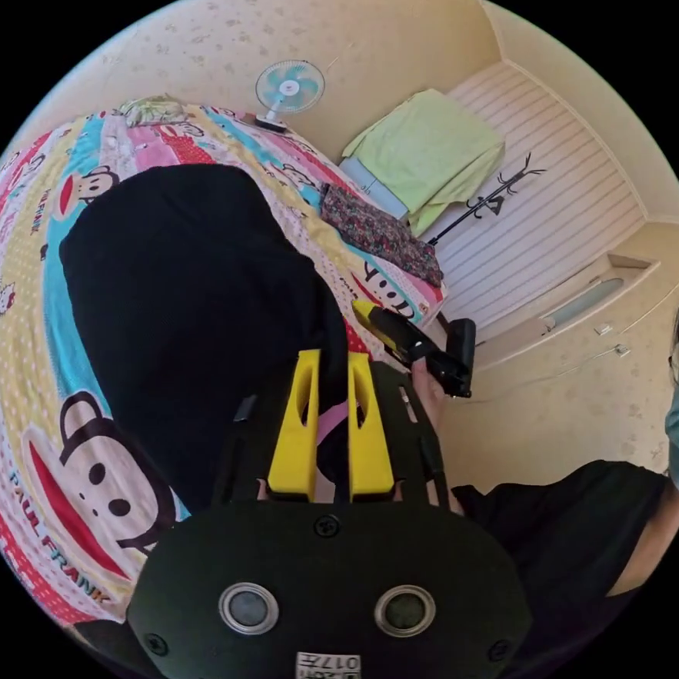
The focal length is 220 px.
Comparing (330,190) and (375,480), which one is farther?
(330,190)

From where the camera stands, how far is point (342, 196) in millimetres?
664

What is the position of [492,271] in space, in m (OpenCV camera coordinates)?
(1.459, -0.672, 1.728)

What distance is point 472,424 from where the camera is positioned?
35.21 inches

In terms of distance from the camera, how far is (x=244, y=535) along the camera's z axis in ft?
0.122

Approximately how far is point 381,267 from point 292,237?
0.280 m

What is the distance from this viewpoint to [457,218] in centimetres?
160.2

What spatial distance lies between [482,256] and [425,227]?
620mm

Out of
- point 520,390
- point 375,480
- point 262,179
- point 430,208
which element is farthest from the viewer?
point 430,208

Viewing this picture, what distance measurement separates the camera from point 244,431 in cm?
7.3

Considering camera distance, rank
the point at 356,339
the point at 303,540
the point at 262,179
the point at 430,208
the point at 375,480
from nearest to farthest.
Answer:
the point at 303,540 < the point at 375,480 < the point at 356,339 < the point at 262,179 < the point at 430,208

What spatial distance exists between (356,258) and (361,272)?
3.9 centimetres

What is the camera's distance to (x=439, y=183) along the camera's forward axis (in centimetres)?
135.2

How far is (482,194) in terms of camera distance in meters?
1.380

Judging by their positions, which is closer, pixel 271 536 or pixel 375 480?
pixel 271 536

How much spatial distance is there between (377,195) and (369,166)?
286 millimetres

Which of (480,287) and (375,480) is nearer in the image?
(375,480)

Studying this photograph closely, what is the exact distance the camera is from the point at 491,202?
4.411ft

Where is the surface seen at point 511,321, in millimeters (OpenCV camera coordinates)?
(1706, -208, 1752)

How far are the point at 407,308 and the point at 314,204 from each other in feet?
1.315

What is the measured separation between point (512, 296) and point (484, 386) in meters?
1.234

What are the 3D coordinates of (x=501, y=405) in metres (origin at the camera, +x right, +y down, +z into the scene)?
(0.803, 0.308, 0.857)

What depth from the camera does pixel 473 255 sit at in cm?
176.8
